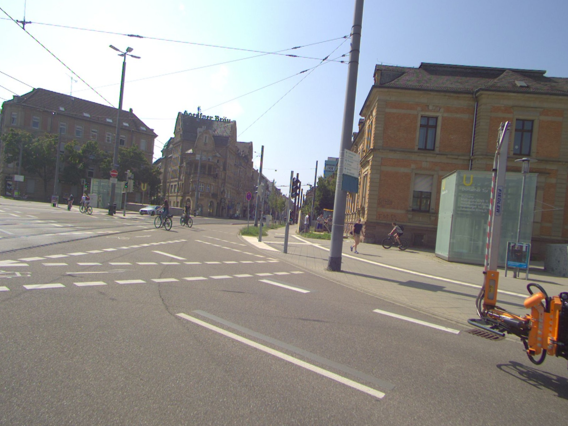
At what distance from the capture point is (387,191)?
25303 millimetres

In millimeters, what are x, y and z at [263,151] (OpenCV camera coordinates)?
(-1850, -5410, 32087)

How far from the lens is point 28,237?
10.9 meters

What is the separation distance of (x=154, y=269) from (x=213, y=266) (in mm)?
1951

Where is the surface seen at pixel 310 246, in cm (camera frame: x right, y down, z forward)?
(145, 175, 1879)

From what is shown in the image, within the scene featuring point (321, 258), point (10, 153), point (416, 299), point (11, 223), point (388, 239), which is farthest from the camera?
point (10, 153)

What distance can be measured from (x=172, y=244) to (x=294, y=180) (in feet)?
18.3

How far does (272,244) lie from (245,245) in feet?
6.36

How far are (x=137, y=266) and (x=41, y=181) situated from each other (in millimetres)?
67635

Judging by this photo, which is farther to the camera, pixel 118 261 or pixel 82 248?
pixel 82 248

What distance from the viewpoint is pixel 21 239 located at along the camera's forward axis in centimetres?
1017

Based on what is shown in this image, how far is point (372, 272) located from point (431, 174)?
16.4m

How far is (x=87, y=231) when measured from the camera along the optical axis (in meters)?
14.4

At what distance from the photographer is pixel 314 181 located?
70155mm

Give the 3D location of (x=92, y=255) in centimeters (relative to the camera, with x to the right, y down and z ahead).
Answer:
(-485, 105, 888)

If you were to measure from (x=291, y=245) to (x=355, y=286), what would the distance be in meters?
9.99

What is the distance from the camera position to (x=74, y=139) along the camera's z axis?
65823mm

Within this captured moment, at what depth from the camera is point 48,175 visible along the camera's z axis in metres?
63.3

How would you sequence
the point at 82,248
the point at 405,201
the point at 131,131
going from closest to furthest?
the point at 82,248, the point at 405,201, the point at 131,131

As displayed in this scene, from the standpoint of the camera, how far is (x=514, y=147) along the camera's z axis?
4.41 m

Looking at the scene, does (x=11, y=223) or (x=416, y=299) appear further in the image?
(x=11, y=223)

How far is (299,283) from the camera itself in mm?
8497

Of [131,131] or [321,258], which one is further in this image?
[131,131]
